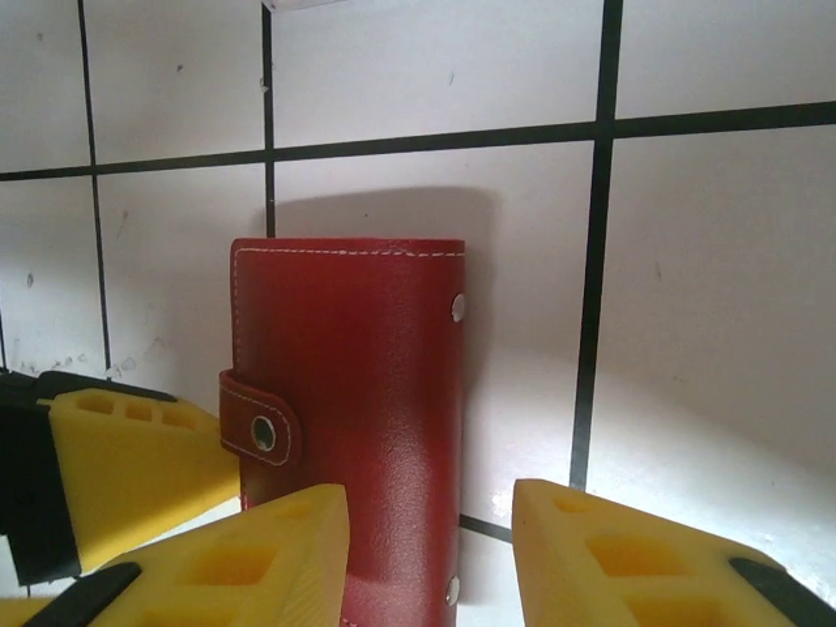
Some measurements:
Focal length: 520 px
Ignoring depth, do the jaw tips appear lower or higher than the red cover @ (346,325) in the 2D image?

Lower.

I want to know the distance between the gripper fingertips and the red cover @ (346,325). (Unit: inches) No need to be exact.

2 in.

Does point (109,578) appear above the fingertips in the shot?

No.

